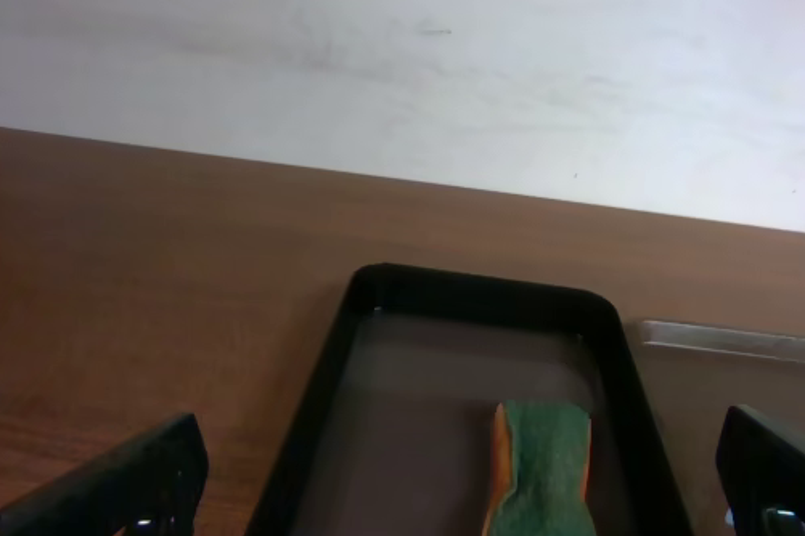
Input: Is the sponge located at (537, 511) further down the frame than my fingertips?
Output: Yes.
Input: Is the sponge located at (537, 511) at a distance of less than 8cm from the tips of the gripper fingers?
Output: No.
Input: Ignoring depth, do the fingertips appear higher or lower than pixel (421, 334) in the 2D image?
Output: Lower.
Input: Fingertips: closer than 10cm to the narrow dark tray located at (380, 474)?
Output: No.
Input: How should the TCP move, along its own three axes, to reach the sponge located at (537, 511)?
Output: Right 3.3cm, then down 14.1cm, then forward 9.2cm.
